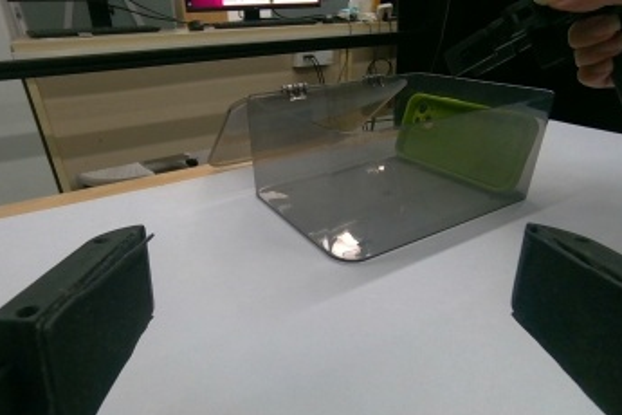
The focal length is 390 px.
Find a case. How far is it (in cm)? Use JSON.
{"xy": [393, 156], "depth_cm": 26.3}
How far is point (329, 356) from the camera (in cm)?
21.1
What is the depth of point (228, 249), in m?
0.31
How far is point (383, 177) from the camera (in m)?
0.27
